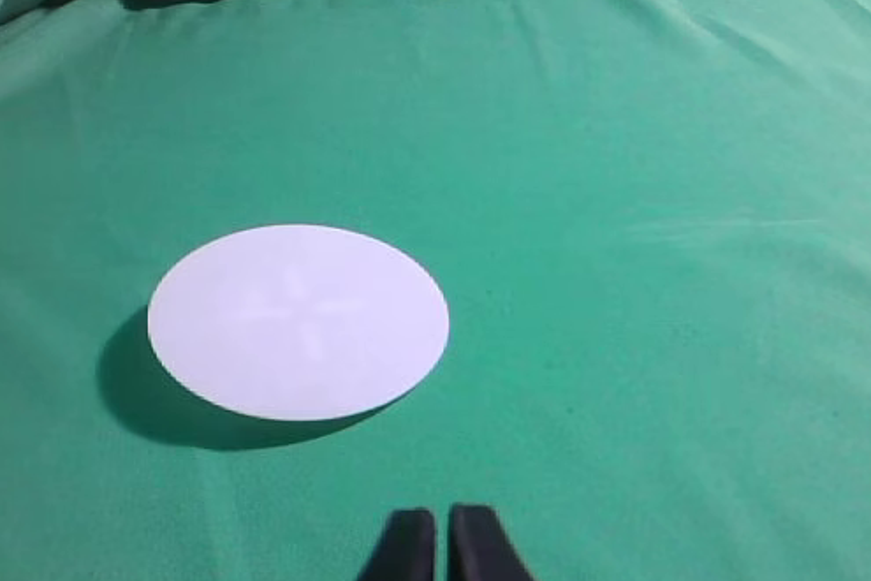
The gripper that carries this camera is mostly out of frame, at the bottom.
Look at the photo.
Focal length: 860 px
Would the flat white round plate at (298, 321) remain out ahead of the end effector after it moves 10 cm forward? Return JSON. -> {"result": true}
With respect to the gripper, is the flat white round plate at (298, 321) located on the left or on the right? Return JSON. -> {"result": "left"}
